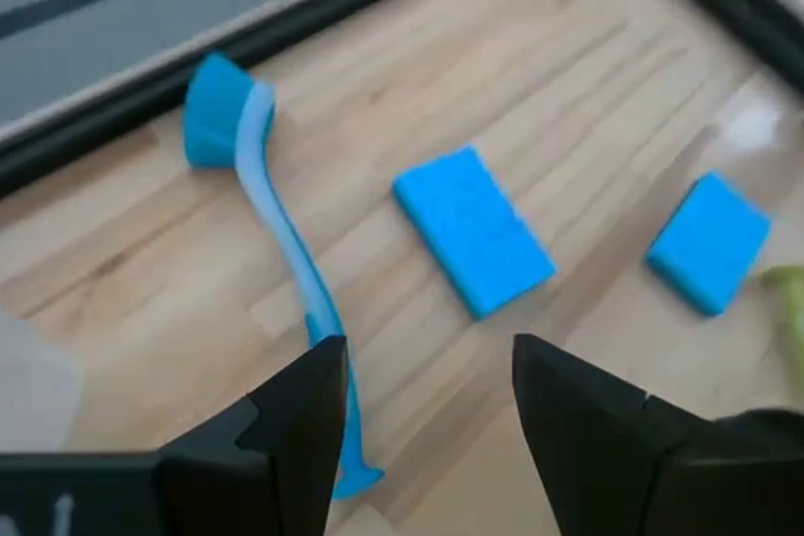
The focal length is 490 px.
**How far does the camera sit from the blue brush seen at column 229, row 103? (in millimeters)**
Maybe 283mm.

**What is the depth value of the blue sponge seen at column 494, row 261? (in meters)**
Approximately 0.304m.

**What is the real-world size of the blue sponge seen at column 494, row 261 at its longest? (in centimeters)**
10.2cm end to end.

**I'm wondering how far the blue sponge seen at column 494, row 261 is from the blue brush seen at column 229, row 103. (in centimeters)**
Just about 18.4cm.

